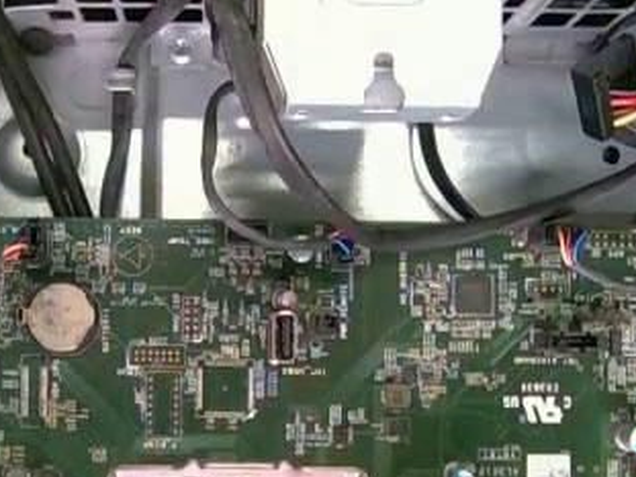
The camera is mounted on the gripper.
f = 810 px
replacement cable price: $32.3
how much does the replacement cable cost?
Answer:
the replacement cable costs $32.3.
What is the Euclidean distance between pixel column 450, row 80 and the coin battery near column 58, row 316, in inches? Digits only.
Answer:
5.0
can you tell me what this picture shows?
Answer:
it shows the inside of an electronic device, with a green circuit board below a metal chassis and black cables running across it.
How far back from the lens is pixel column 450, row 80, in inches? Digits only.
Answer:
6.8
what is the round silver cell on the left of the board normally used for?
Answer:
powering the clock and saved settings
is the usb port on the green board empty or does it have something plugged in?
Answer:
the usb port is empty.
